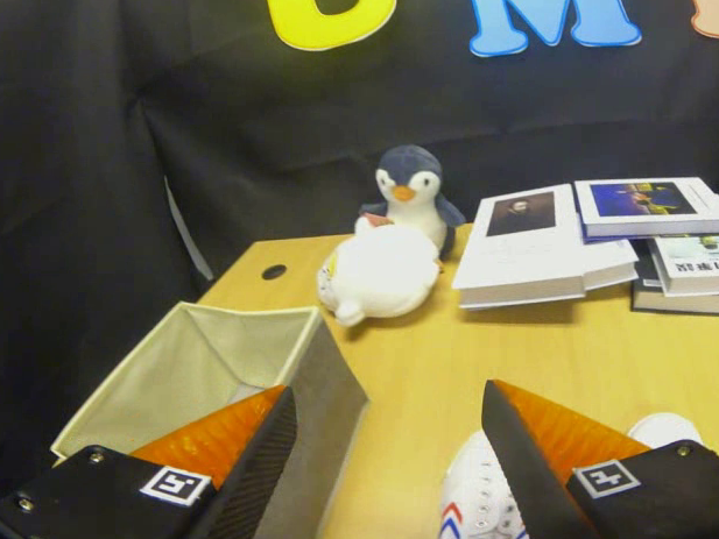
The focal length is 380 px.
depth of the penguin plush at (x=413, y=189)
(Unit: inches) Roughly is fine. About 22 inches from the camera.
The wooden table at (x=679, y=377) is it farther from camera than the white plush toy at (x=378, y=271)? nope
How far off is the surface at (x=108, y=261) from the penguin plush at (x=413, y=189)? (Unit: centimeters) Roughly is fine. My estimate is 82 centimeters.
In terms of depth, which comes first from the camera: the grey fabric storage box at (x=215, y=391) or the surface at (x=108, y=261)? Pretty sure it's the grey fabric storage box at (x=215, y=391).
